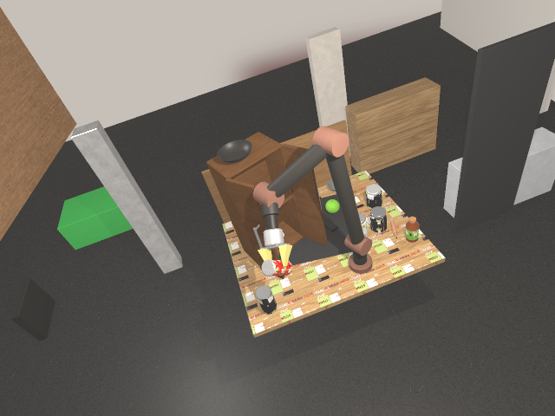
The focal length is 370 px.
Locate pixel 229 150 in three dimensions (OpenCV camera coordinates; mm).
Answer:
(-197, -235, 1495)

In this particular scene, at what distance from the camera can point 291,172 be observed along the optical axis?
3.942 feet

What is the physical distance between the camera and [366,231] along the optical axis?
1699 mm

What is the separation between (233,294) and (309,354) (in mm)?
764

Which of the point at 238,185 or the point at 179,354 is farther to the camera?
the point at 179,354

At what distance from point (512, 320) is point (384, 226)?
47.10 inches

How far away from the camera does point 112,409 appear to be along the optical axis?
7.691 feet

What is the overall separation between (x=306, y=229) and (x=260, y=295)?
433mm

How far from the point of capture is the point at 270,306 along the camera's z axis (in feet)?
4.943

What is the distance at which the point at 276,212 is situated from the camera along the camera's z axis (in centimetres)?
126.0

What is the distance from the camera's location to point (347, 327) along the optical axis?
2412mm

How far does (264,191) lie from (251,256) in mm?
616

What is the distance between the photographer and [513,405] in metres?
1.904

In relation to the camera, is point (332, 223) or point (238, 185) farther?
point (332, 223)

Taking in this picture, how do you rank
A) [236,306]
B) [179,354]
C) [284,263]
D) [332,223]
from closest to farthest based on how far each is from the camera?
[284,263]
[332,223]
[179,354]
[236,306]

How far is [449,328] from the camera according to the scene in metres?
2.261

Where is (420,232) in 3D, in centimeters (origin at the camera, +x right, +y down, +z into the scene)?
(65.5, 11.4, 169.1)

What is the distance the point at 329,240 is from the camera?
1775mm

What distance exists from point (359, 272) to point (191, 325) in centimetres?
158.6

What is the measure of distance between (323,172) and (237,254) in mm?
839

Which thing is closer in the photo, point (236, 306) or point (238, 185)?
point (238, 185)

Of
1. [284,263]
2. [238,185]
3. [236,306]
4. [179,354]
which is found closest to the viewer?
[284,263]

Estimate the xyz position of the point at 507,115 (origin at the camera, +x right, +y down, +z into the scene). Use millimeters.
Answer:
(1374, -551, 2204)
